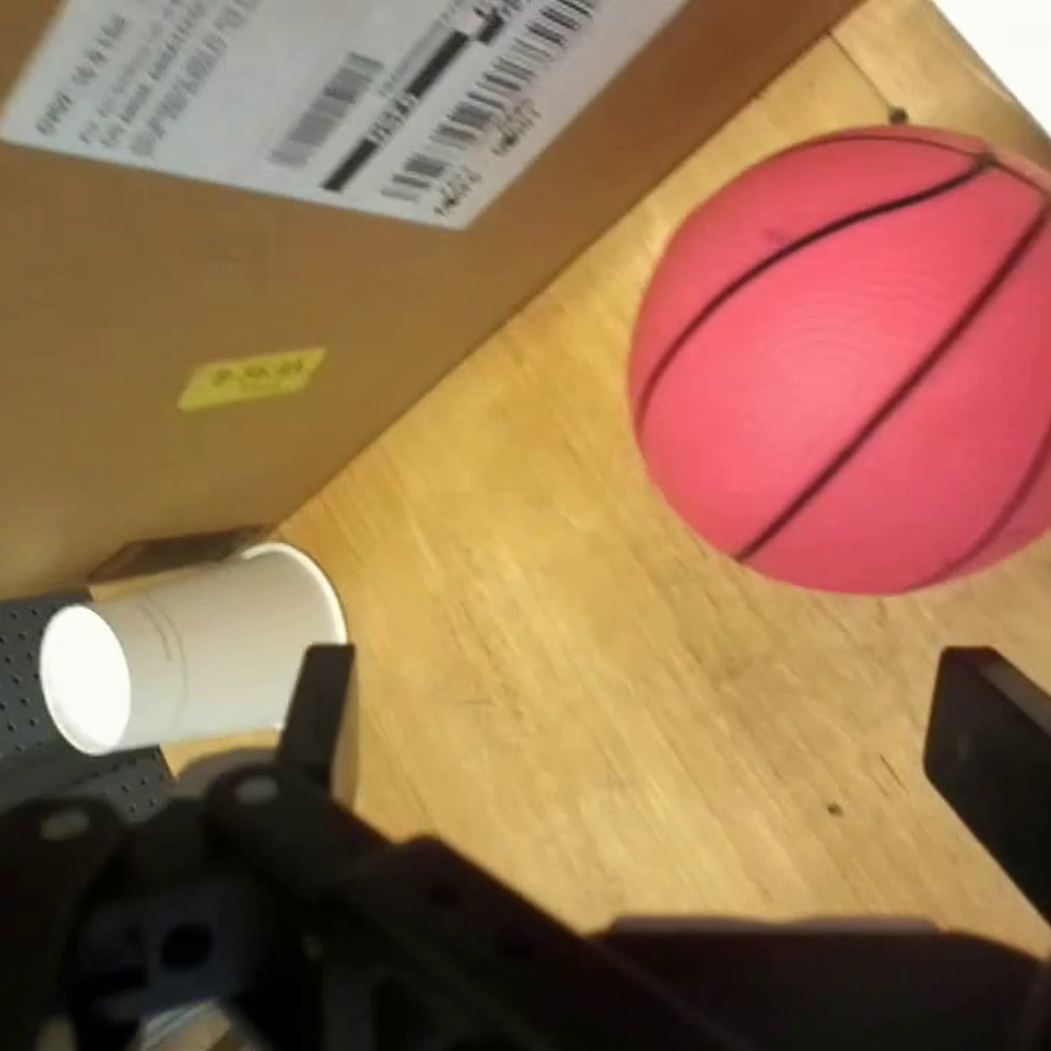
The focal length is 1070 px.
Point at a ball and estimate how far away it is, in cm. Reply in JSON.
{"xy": [880, 353], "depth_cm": 22.0}
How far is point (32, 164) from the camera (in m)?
0.221
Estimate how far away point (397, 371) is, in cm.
40.9
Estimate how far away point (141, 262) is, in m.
0.269
